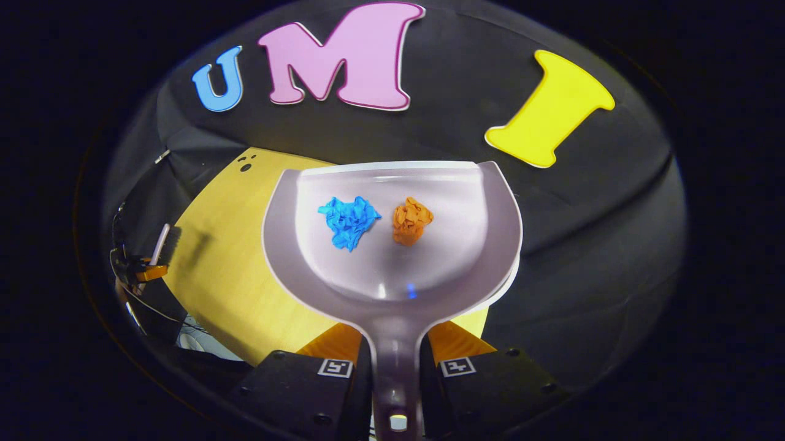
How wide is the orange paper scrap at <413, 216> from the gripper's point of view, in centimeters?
2.8 cm
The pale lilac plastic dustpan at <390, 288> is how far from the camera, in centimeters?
13.3 cm
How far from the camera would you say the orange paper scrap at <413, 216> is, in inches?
5.9 in
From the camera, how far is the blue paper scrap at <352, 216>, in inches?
6.0 in
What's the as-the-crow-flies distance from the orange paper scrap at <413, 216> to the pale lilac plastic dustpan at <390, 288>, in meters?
0.063 m
